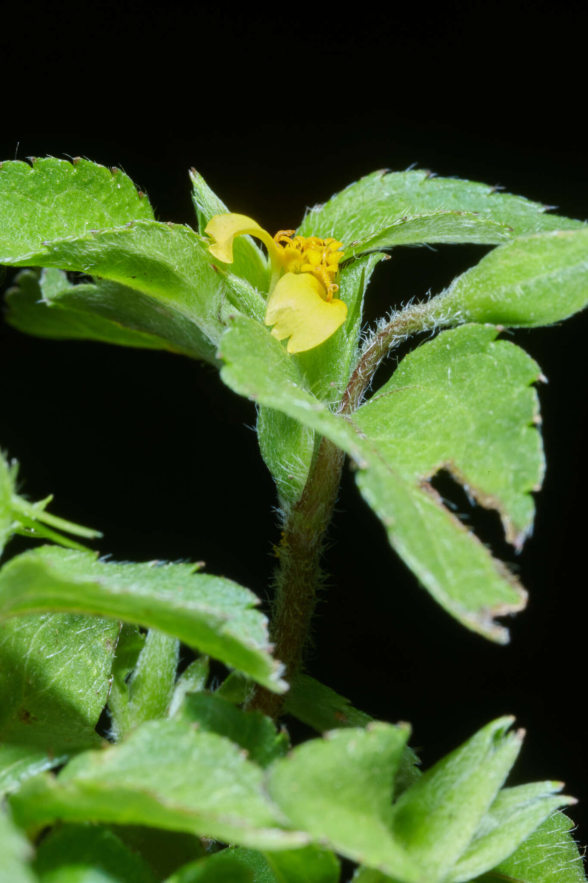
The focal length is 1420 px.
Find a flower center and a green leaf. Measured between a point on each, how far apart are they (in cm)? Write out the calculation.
Flower center: at (311, 258), depth: about 7.4 cm
Green leaf: at (396, 483), depth: about 6.0 cm
Difference across the image: about 1.2 cm
Depth difference = 7.4 - 6.0 = 1.4 cm
Total distance = sqrt(difference across the image^2 + depth difference^2) = sqrt(1.2^2 + 1.4^2) = 1.8 cm
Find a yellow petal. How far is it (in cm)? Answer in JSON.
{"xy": [302, 311], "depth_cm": 7.0}
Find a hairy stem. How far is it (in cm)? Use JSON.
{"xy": [324, 503], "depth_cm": 7.3}
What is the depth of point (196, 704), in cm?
6.0
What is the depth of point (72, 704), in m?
0.068
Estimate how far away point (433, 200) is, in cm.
8.1
